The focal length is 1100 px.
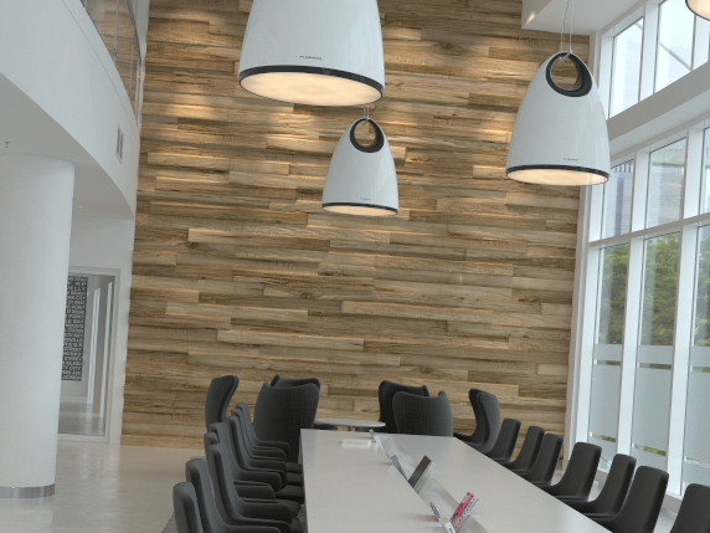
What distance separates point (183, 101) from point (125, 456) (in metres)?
4.96

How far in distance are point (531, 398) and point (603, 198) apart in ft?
9.72

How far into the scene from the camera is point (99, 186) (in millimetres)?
12221

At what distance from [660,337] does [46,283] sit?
696cm

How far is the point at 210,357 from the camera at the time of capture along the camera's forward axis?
15251mm

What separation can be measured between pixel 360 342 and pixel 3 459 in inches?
246

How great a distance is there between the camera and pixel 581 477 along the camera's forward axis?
7698 millimetres

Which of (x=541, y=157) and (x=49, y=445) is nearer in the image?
(x=541, y=157)

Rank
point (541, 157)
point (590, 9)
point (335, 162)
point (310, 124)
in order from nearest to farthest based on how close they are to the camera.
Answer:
point (541, 157) → point (335, 162) → point (590, 9) → point (310, 124)

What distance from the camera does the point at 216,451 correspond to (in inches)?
232

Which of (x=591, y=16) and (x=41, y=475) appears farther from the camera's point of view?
(x=591, y=16)

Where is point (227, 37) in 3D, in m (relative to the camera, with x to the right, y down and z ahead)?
(-1.74, -3.13, 15.57)

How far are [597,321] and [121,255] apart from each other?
661 centimetres

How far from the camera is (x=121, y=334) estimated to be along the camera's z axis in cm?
1530

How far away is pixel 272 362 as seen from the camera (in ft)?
50.1

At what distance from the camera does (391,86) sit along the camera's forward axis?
1557cm

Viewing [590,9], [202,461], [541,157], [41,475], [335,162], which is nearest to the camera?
[202,461]

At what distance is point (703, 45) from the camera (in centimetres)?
1222

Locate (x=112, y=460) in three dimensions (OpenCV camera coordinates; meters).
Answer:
(-2.91, 2.33, 13.31)

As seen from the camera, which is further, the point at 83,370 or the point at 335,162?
the point at 83,370

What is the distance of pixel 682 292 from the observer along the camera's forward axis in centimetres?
1202

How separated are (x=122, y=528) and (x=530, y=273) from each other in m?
8.20

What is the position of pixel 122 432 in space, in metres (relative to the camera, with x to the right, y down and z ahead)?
(-3.18, 2.29, 15.20)
